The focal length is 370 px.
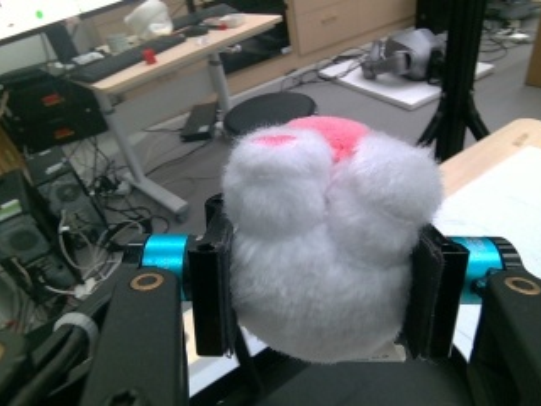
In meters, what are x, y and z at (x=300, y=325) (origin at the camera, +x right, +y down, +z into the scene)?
(0.006, 0.026, 0.077)

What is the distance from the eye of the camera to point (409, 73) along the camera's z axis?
6.995 ft

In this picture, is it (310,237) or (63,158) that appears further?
(63,158)

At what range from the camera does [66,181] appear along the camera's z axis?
1404 millimetres

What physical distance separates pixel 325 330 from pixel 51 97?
2.619 m

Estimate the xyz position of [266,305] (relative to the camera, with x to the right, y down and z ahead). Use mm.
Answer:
(-1, 22, 78)

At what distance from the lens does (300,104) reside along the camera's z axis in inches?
47.48

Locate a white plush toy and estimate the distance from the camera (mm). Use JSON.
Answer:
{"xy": [327, 254], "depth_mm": 75}

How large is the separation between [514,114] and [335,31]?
1.477 metres

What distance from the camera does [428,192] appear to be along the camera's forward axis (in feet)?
0.251

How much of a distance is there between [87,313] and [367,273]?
0.055 meters

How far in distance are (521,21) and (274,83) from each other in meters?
1.935

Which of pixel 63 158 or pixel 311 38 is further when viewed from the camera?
pixel 311 38

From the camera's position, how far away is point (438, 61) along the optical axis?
2035 mm

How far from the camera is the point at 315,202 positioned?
75 millimetres

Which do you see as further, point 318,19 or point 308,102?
point 318,19

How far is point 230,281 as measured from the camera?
82 mm

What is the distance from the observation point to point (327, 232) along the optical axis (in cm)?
7.5
